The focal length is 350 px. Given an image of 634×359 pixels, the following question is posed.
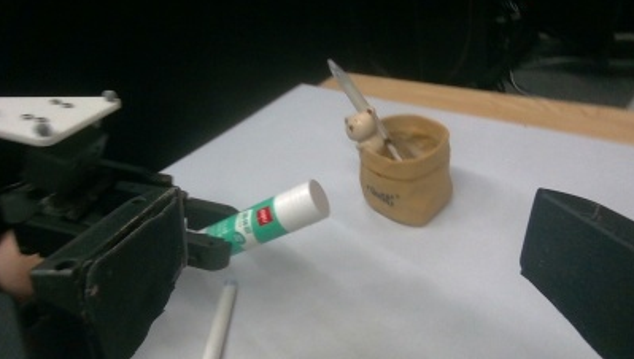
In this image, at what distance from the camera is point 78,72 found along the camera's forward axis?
0.71m

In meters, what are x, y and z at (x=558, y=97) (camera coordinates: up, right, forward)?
(0.346, 1.022, 1.450)

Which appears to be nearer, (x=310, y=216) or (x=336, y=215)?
(x=310, y=216)

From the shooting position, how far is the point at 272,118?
577 mm

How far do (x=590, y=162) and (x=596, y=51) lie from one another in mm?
1506

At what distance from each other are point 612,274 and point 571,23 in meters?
1.96

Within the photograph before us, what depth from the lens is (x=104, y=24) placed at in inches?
28.87

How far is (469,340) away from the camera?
0.742 feet

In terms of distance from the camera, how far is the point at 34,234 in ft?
0.64

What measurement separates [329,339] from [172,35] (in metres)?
0.83

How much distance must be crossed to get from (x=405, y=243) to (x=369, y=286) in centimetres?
5.2

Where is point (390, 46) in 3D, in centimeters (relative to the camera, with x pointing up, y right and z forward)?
(59.9, 33.0, 155.7)

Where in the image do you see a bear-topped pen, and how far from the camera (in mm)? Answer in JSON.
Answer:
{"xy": [363, 123], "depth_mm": 287}

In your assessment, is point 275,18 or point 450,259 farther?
point 275,18

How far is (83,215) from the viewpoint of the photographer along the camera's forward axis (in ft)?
0.69

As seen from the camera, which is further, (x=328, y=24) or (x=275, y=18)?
(x=328, y=24)

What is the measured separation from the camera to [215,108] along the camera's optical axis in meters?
0.94

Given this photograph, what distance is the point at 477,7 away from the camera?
1337 mm
